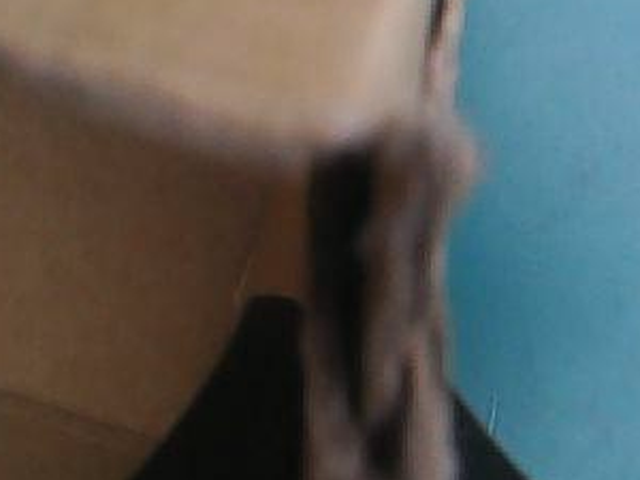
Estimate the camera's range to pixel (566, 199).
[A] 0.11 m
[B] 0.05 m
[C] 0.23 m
[C] 0.23 m
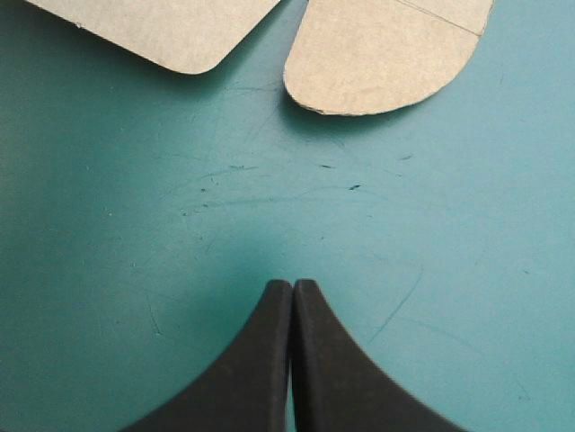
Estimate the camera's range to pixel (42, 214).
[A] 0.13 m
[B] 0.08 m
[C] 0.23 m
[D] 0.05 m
[C] 0.23 m
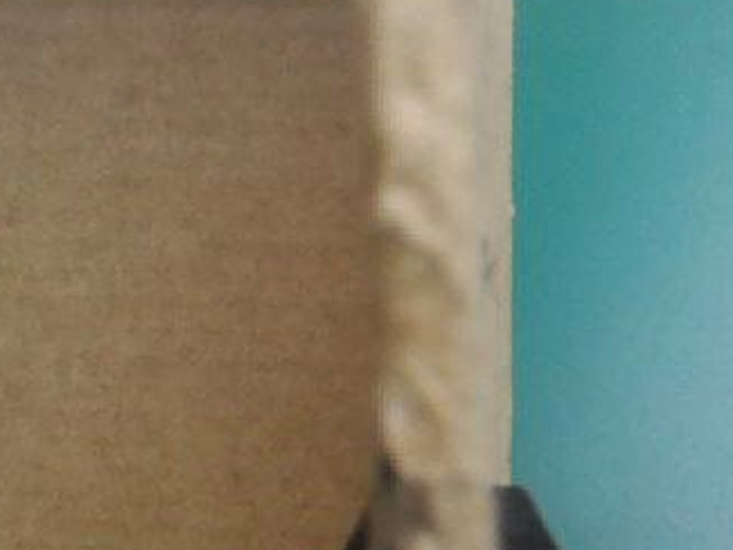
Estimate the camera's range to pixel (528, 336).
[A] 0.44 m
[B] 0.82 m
[A] 0.44 m
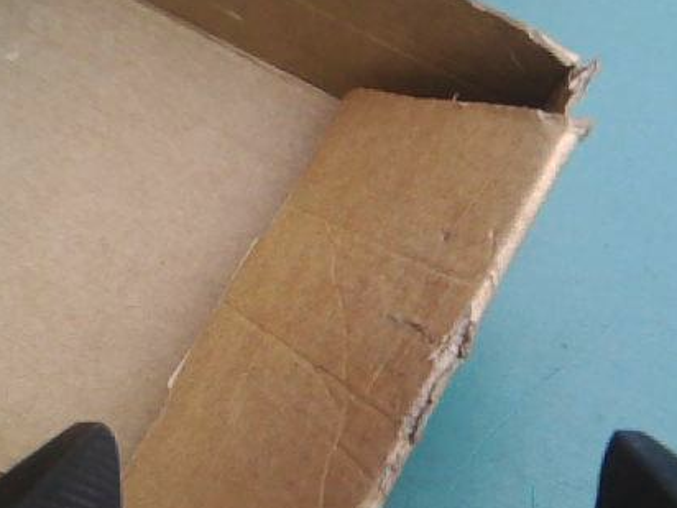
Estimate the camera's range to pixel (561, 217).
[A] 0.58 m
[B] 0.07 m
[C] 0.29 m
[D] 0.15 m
[C] 0.29 m
